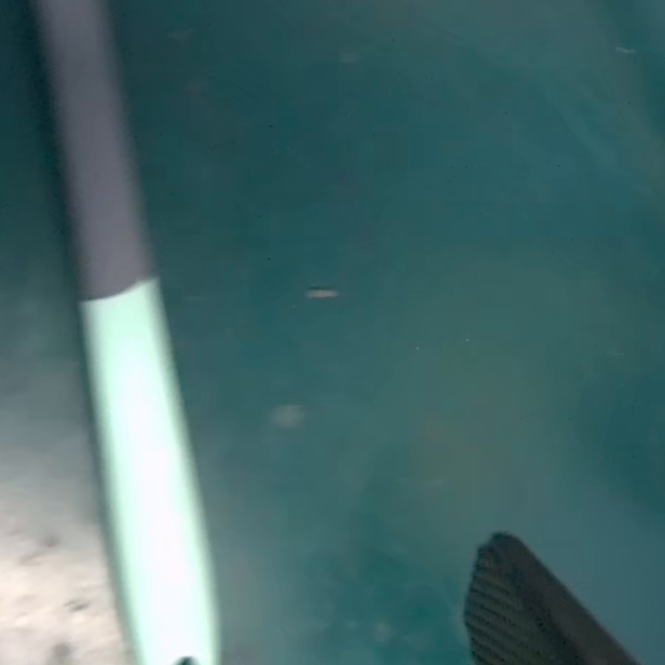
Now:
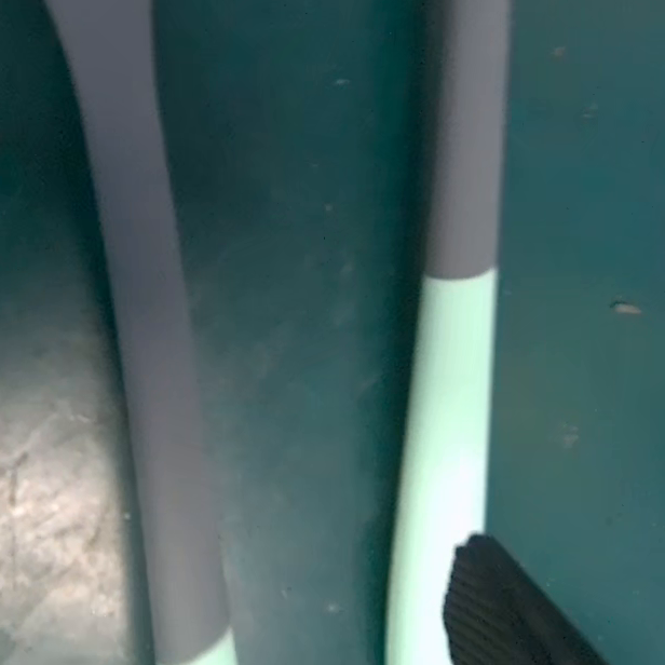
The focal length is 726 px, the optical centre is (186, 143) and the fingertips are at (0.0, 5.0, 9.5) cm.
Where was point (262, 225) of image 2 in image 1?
out of view
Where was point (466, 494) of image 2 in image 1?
[166, 485]
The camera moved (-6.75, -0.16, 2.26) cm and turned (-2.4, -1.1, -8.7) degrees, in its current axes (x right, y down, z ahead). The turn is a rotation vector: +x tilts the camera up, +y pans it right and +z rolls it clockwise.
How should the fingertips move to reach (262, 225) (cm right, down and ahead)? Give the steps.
In image 1: out of view, so can't triangulate
Depth ≈ 13.3 cm
Right of the camera = (x − centre x) × depth / focal length = (262 − 186) × 13.3 / 726 = 1.4 cm
Down from the camera = (y − centre y) × depth / focal length = (225 − 143) × 13.3 / 726 = 1.5 cm
Offset = (right, down, depth) − fingertips = (1.4, 1.5, 13.3) − (0.0, 5.0, 9.5) = (1.4, -3.5, 3.8) cm
Would closing now pinch that exact spot? no
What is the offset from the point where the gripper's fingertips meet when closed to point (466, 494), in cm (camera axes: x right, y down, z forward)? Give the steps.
In image 1: (166, 485)
Lens distortion: small
Without the rotation = (166, 485) rotated by (2.4, 1.1, 8.7) degrees = (132, 443)
Parallax in x = 132 − 466 = -334 px
Pixels from centre = 132 − 186 = -54 px
Depth = (focal length × move right − pixels from centre × move ahead) / parallax = (726 × (-6.75) − (-54) × 2.26) / (-334) = (-4900.5 − (-122.04)) / (-334) = -4778.46 / (-334) = 14.3 cm
Right of the camera ≈ 5.5 cm
Down from the camera ≈ 6.4 cm
Offset = (right, down, depth) − fingertips = (5.5, 6.4, 14.3) − (0.0, 5.0, 9.5) = (5.5, 1.4, 4.8) cm
Would closing now pinch that exact spot? no
